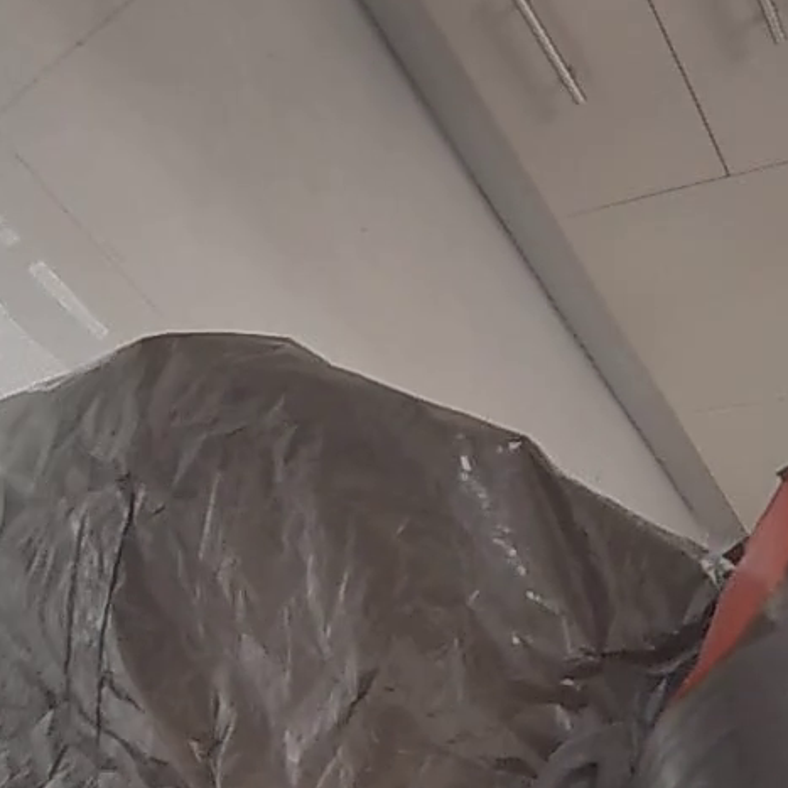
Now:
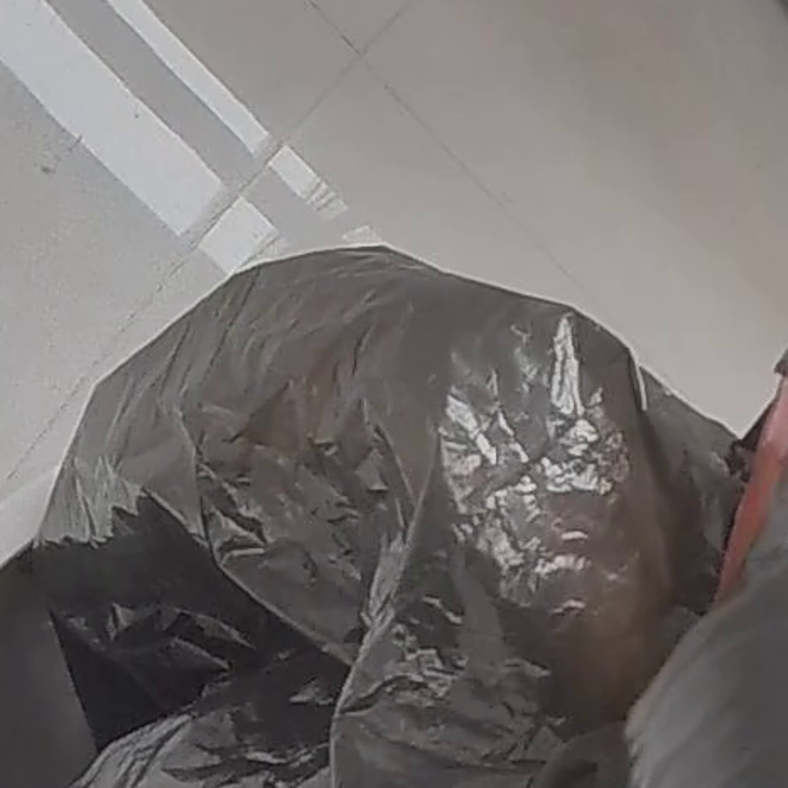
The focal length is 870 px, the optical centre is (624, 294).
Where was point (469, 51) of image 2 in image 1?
[93, 119]
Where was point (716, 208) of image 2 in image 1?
[318, 264]
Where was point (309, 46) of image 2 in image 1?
out of view
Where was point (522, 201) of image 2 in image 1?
[128, 252]
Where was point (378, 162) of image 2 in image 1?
[0, 214]
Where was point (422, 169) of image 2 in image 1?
[39, 221]
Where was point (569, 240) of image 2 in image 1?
[170, 288]
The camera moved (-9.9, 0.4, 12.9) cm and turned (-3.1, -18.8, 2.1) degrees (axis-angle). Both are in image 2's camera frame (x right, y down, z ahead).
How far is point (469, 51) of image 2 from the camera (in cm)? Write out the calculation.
In image 1: (93, 119)
Lens distortion: too large to triangulate
Depth by eye ≈ 58.6 cm
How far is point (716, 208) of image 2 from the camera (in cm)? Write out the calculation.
In image 1: (318, 264)
Lens distortion: too large to triangulate
Depth by eye ≈ 74.6 cm
